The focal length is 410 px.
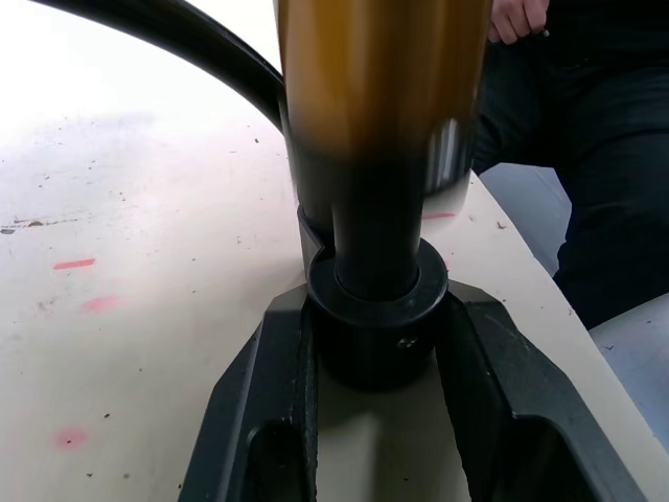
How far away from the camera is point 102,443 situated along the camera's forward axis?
0.259 feet

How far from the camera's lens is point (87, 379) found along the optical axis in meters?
0.089

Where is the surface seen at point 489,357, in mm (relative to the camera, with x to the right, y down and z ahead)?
(25, 17, 65)

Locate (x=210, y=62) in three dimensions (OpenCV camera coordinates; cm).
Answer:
(-2.1, -3.2, 6.9)

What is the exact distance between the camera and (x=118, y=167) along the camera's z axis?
143 millimetres

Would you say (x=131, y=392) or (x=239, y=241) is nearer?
(x=131, y=392)

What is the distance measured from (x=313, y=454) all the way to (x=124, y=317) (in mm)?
60

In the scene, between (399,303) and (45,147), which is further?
(45,147)

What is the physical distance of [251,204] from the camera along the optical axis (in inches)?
5.06

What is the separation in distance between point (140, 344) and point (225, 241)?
0.119ft

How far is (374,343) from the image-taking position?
0.247 ft

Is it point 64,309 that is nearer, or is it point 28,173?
point 64,309

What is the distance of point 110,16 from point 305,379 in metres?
0.063

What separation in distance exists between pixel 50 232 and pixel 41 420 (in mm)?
61

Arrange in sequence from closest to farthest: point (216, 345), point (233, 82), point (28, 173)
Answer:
1. point (233, 82)
2. point (216, 345)
3. point (28, 173)

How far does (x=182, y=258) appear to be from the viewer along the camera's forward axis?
113 millimetres

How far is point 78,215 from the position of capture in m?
0.126

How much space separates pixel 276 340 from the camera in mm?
72

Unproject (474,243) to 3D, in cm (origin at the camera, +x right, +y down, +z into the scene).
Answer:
(4.0, -0.3, 11.9)

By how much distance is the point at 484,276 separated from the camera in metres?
0.111

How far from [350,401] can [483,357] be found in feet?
0.110

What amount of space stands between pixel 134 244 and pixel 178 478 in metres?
0.068

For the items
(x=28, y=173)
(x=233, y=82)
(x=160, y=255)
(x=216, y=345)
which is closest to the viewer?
(x=233, y=82)
